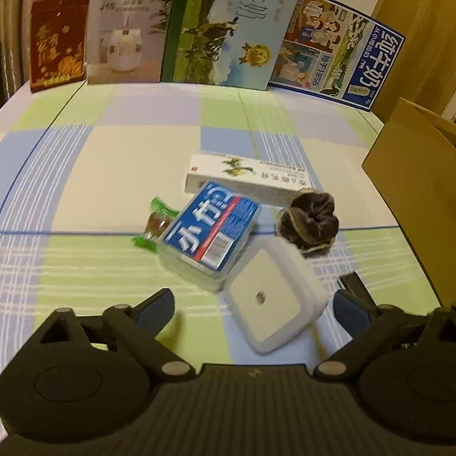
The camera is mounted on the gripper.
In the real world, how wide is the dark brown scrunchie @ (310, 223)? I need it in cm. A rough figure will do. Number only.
6

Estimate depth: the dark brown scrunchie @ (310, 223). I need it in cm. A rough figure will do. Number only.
23

